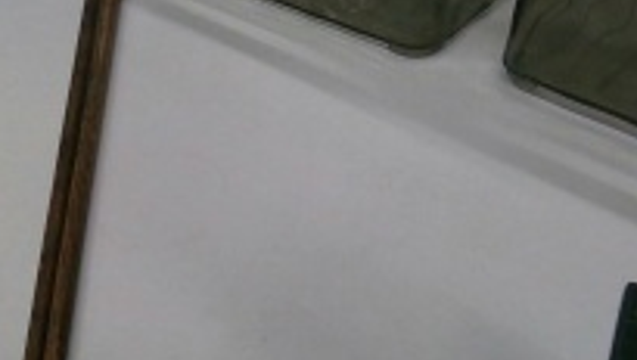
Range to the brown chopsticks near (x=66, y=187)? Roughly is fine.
7 inches from the camera.

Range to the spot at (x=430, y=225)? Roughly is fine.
7 inches from the camera.

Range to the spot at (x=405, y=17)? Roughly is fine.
9 inches from the camera.

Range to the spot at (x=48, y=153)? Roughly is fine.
8 inches from the camera.

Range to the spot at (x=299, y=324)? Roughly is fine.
6 inches from the camera.

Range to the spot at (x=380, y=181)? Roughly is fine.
7 inches from the camera.

